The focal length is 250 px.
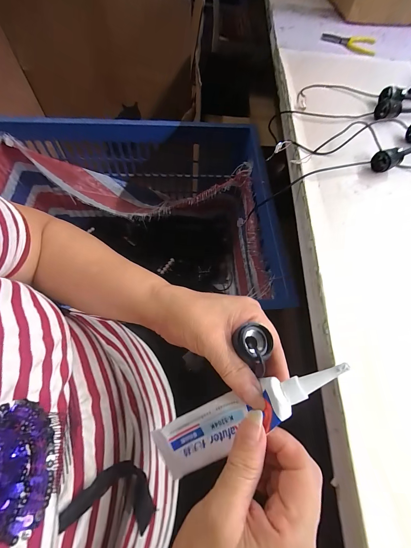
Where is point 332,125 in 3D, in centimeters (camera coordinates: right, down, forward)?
(20.6, -24.1, 40.5)

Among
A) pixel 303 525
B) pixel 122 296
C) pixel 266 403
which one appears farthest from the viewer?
pixel 122 296

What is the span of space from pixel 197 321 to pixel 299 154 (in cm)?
32.3

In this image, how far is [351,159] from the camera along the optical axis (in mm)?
372

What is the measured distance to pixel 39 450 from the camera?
164mm

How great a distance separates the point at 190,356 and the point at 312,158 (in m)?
0.334

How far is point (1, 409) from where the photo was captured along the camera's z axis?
159 millimetres

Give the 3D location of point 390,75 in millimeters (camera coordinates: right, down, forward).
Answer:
(396, -425, 536)

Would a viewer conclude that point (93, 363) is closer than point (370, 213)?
Yes

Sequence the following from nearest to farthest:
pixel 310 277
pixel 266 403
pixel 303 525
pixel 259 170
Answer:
pixel 303 525 → pixel 266 403 → pixel 310 277 → pixel 259 170

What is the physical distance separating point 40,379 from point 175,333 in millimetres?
101

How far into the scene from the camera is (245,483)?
0.470 feet

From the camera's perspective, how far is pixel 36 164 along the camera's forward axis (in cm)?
83.4

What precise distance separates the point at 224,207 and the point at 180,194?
0.645ft

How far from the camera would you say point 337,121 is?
0.403m

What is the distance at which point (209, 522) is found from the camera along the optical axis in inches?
5.26

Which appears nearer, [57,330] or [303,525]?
[303,525]

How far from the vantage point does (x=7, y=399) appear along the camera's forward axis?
0.531ft

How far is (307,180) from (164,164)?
0.680 meters

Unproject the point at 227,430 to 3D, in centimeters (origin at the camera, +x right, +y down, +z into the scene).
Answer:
(1.6, 11.1, 17.8)

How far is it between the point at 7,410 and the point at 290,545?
0.179 metres

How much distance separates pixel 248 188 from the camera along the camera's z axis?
73.4 centimetres

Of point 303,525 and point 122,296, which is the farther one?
point 122,296
